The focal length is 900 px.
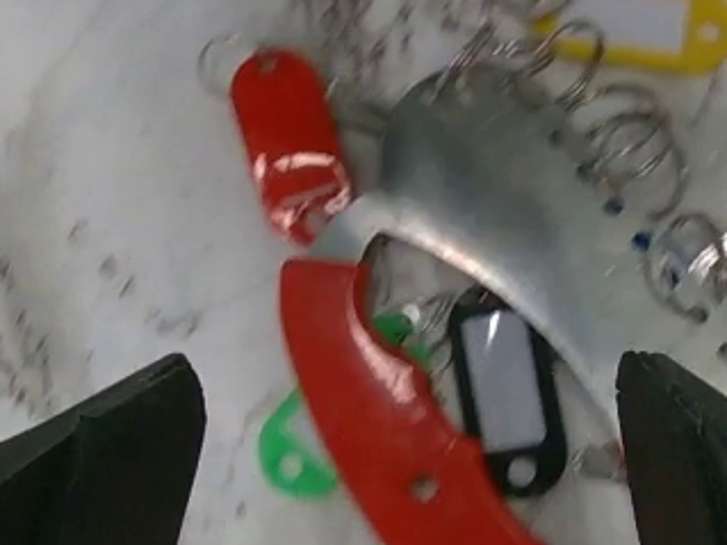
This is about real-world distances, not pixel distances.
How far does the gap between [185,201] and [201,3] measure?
52 millimetres

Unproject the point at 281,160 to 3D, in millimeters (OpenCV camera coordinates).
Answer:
(-19, -27, 216)

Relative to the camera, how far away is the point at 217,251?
0.728 ft

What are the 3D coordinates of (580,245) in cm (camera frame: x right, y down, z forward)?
(5.0, -0.6, 20.3)

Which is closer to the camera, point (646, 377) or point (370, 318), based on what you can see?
point (646, 377)

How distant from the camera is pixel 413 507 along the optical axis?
0.193m

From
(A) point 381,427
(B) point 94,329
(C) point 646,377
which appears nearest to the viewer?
(C) point 646,377

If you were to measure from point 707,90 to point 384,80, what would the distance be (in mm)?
77

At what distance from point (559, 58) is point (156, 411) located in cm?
13.1

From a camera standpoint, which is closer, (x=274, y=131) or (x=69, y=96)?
(x=274, y=131)

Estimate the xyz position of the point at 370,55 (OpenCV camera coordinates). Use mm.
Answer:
(2, -53, 220)

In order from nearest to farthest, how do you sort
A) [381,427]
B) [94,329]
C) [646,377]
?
1. [646,377]
2. [381,427]
3. [94,329]

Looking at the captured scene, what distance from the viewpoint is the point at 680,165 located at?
200 millimetres

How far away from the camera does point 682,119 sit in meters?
0.202

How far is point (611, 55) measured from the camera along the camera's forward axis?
0.207 m

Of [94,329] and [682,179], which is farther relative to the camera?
[94,329]

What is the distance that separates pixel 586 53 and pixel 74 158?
131 mm

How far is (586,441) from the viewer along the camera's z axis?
7.75 inches

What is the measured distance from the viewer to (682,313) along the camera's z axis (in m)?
0.196

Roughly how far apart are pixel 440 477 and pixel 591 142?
0.084m

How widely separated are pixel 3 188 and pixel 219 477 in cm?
9.4

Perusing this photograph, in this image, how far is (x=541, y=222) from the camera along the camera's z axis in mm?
205

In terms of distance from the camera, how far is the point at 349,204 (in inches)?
8.43
